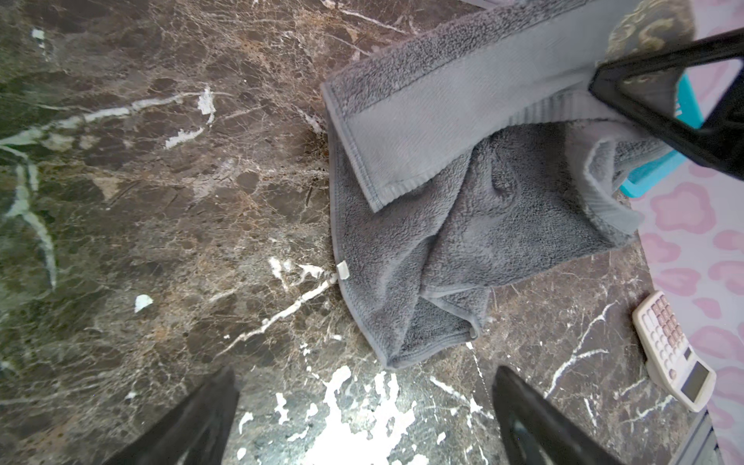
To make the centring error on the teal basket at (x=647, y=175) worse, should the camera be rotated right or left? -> Left
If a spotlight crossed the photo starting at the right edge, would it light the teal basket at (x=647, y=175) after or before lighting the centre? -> Before
